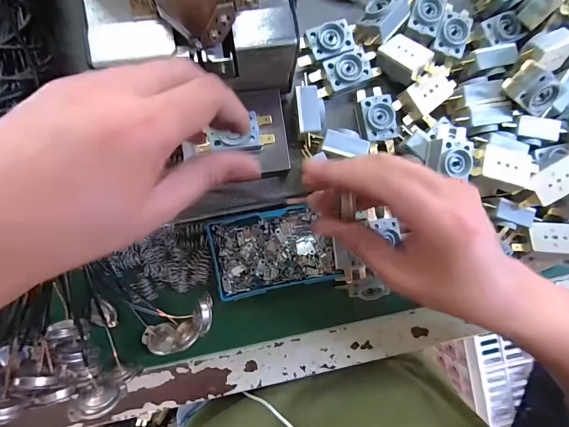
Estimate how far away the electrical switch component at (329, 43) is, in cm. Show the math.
Endpoints: (307, 46), (352, 29)
Actual size ≈ 4.1 cm
Apparent size = √((352 - 307)² + (46 - 29)²) = 48 px
Focal length ≈ 320 px
Distance from the camera = focal length · actual size / apparent size = 320 · 4.1 / 48 = 27.3 cm
